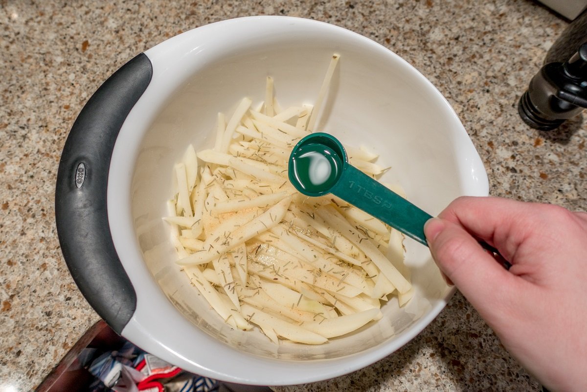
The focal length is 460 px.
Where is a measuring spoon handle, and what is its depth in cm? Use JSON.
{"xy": [381, 203], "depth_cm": 26.8}
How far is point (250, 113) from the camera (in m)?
0.338
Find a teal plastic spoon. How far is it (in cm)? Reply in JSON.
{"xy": [356, 187], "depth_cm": 27.3}
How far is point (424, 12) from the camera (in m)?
0.370
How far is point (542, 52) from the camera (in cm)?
36.0
